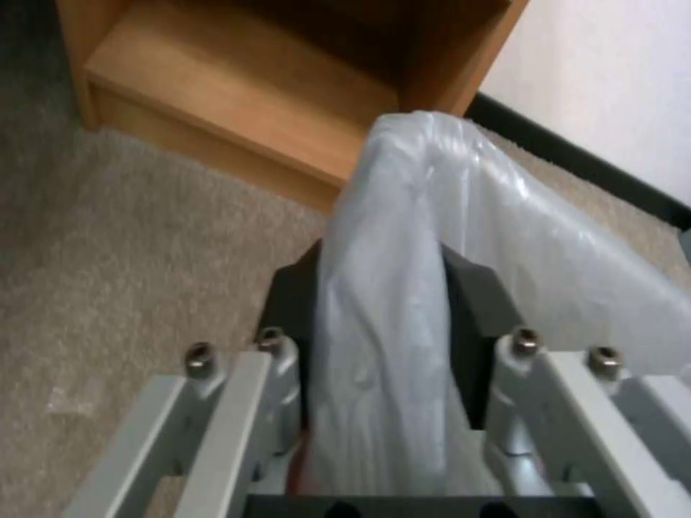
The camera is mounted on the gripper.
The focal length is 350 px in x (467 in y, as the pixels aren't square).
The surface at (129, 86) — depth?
38.5 centimeters.
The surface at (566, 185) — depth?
74.9 centimeters.
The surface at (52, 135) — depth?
39.2 centimeters.
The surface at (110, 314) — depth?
35.5 centimeters.
